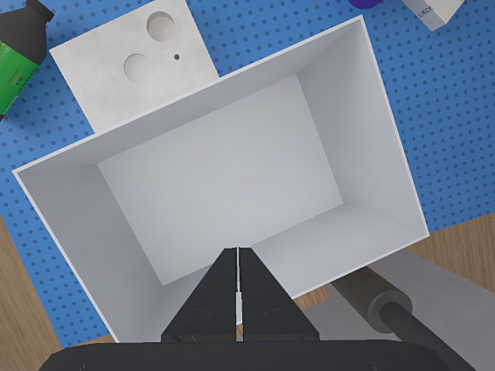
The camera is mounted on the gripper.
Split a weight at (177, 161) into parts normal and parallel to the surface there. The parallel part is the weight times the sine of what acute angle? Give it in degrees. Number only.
0
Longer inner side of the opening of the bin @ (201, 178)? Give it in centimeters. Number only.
35
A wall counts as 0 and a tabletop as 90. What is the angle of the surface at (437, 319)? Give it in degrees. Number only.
0
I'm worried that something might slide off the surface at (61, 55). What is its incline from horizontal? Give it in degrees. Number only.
0
